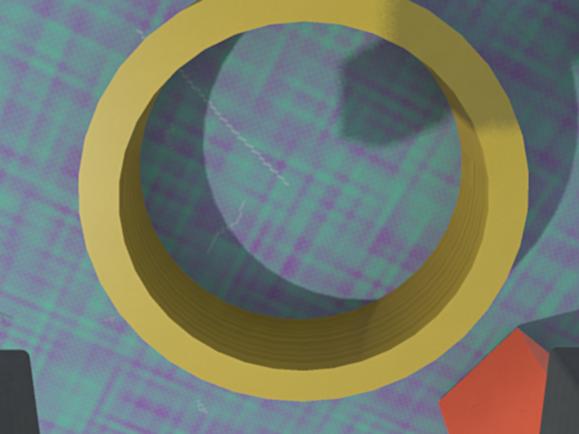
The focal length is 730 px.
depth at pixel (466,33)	16.1 cm.
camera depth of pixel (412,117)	16.8 cm.
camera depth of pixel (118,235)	15.1 cm.
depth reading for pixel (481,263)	15.4 cm.
